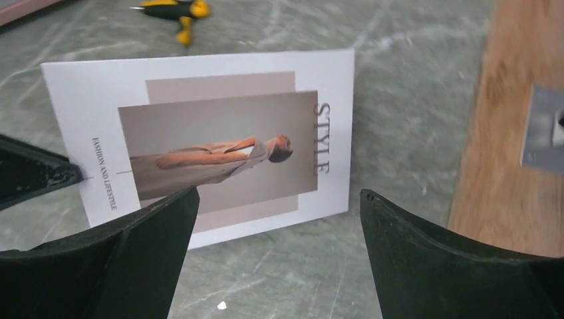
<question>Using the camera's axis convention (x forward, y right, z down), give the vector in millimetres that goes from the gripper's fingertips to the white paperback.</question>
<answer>(73, -38, -46)</answer>
